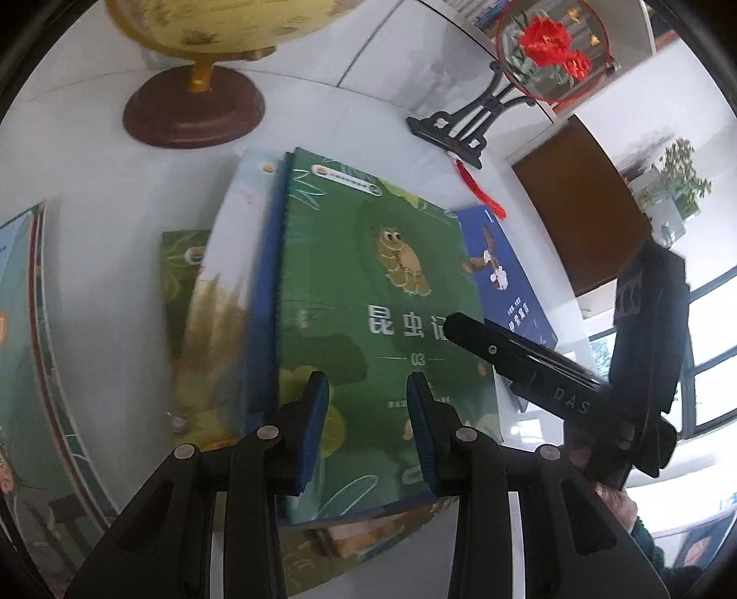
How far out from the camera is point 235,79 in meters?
0.184

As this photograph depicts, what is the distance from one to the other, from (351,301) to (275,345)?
50 millimetres

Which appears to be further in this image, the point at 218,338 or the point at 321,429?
the point at 218,338

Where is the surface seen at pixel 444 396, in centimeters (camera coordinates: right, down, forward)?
(5.0, 5.6, 16.8)

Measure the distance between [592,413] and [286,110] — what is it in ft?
1.126

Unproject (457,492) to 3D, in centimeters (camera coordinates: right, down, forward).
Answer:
(2.5, 5.1, 6.3)

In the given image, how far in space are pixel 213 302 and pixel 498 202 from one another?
0.451 metres

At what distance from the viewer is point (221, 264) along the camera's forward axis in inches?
5.12

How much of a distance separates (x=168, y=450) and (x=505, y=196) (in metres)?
0.570

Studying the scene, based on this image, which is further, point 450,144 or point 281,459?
point 450,144

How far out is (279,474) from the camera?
6.6 centimetres

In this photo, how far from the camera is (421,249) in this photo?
0.207 m

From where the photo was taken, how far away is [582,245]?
1.606ft

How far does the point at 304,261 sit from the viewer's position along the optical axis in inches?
5.80

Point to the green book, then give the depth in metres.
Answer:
[369,295], 0.163 metres

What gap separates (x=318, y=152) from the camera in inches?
9.06

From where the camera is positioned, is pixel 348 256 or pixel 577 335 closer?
pixel 348 256

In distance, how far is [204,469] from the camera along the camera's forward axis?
2.51 inches
